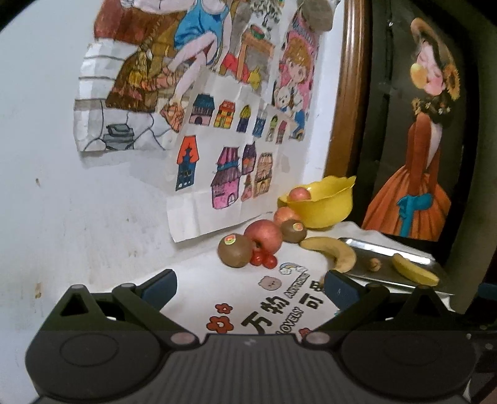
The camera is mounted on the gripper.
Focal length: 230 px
### Give the 3D coordinates of the red apple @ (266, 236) relative to the camera origin, in millimeters, with the axis convention x right, y down, z forward.
(29, 35, 408)

### so where's the kiwi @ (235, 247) relative to the camera? x, y, z please, in millimeters, axes x right, y down, z forward.
(-24, 50, 374)

